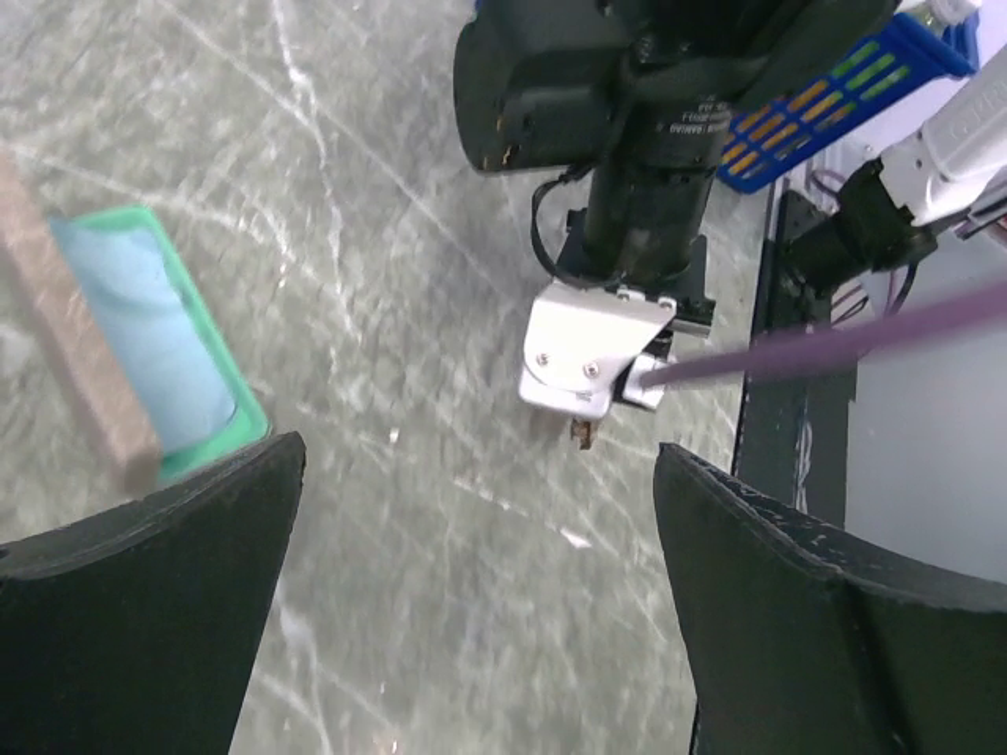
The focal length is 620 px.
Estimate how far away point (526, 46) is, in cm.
20.5
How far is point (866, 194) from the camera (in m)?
0.513
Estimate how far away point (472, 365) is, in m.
0.428
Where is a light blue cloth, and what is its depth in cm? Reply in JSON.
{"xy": [134, 302], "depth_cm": 34.7}
